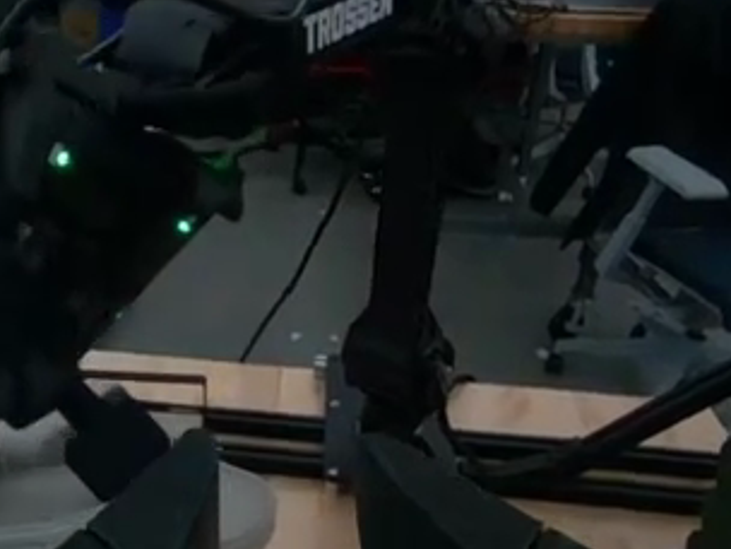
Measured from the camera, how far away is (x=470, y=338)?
2.667 meters

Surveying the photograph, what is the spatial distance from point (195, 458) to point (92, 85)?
0.843 ft

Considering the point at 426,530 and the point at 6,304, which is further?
the point at 6,304

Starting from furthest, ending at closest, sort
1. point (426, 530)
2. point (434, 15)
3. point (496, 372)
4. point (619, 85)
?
point (496, 372) → point (619, 85) → point (434, 15) → point (426, 530)

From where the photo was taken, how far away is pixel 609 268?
90.08 inches

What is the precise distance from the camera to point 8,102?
11.31 inches

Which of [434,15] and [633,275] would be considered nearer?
[434,15]

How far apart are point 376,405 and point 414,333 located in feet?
0.327

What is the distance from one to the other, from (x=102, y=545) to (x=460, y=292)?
289.7 centimetres

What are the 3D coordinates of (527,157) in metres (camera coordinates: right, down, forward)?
(0.590, -0.431, 3.131)

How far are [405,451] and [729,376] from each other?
659mm

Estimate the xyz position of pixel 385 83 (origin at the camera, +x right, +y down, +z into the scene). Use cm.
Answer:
(1.2, -13.1, 56.1)

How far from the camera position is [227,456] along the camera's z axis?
29.34 inches

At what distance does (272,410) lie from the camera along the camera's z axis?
2.671 feet

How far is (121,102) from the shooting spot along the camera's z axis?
0.319 meters

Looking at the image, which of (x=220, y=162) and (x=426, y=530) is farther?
(x=220, y=162)

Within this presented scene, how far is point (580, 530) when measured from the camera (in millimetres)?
728

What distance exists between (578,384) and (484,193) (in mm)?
772

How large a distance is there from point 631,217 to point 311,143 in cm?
212.0

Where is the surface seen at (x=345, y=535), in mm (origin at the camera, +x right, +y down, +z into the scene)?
(-18, 232, 687)

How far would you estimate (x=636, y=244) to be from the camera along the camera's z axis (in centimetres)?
222.8

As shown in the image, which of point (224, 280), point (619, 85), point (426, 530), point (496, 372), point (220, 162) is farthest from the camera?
point (224, 280)

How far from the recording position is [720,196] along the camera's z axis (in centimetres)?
187.1
